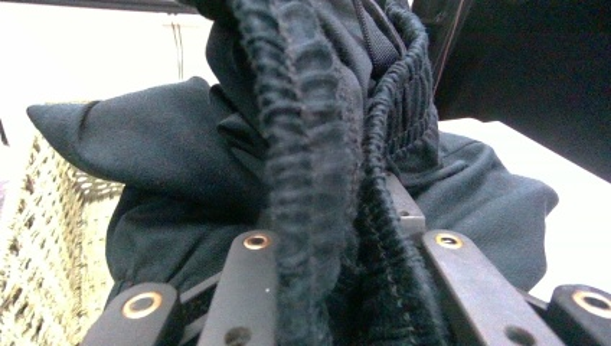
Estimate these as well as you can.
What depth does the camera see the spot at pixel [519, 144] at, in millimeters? 634 mm
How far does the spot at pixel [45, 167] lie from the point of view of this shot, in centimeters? 23.5 cm
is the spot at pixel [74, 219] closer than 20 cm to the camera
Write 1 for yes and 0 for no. 0
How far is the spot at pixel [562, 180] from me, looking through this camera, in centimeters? 54.5 cm
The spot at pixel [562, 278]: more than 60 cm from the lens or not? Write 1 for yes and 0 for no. 0
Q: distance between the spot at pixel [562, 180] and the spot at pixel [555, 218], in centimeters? 13.5 cm
